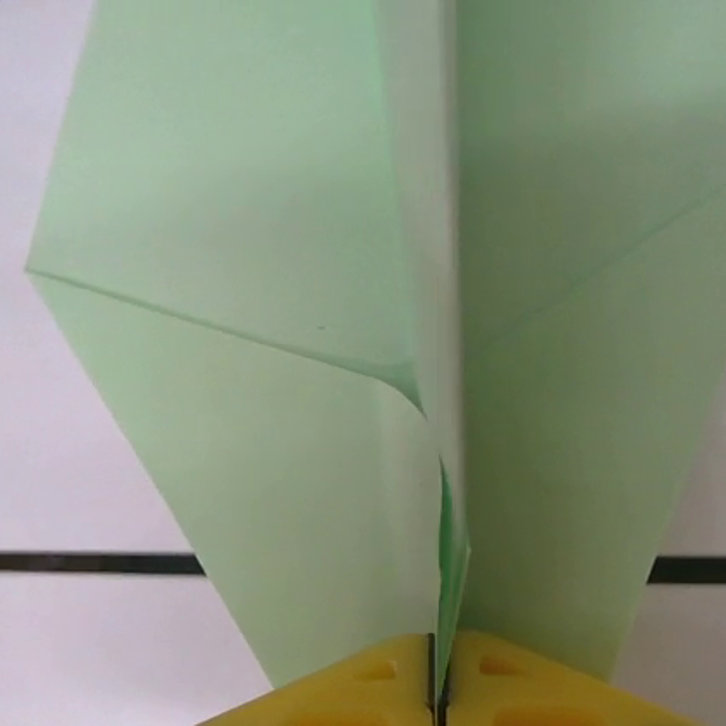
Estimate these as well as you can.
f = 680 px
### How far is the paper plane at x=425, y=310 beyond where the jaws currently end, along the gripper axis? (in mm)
About 27 mm.

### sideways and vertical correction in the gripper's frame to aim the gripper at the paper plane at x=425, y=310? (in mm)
Left: 2 mm, then up: 43 mm.

